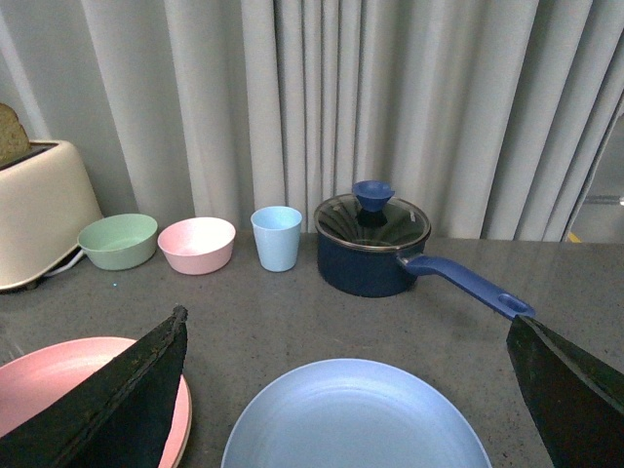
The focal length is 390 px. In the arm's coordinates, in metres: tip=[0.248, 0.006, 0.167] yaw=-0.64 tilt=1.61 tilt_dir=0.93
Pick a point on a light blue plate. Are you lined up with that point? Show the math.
Light blue plate: at (357, 419)
Spot straight below the gripper: below the picture
Offset right in the picture: about 0.028 m
Offset up in the picture: about 0.173 m
Picture right, in the arm's axes = (cos(yaw), sin(yaw)) = (cos(-0.64), sin(-0.64)) = (0.802, -0.597)
Picture up, in the arm's axes = (-sin(yaw), cos(yaw)) = (0.597, 0.802)
Move = offset right * picture right + offset up * picture up = 0.028 * (0.802, -0.597) + 0.173 * (0.597, 0.802) = (0.126, 0.122) m
New position = tip + move = (0.248, 0.006) + (0.126, 0.122) = (0.374, 0.128) m
Length of the move = sqrt(0.126^2 + 0.122^2) = 0.175 m
Lined up (within 0.02 m)? 0.175 >= 0.02, so no
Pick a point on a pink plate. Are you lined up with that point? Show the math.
Pink plate: at (58, 375)
Spot straight below the gripper: below the picture
Offset right in the picture: about -0.284 m
Offset up in the picture: about 0.216 m
Picture right, in the arm's axes = (cos(yaw), sin(yaw)) = (cos(-0.64), sin(-0.64)) = (0.802, -0.597)
Picture up, in the arm's axes = (-sin(yaw), cos(yaw)) = (0.597, 0.802)
Move = offset right * picture right + offset up * picture up = -0.284 * (0.802, -0.597) + 0.216 * (0.597, 0.802) = (-0.099, 0.343) m
New position = tip + move = (0.248, 0.006) + (-0.099, 0.343) = (0.149, 0.349) m
Length of the move = sqrt((-0.099)^2 + 0.343^2) = 0.357 m
Lined up (within 0.02 m)? 0.357 >= 0.02, so no
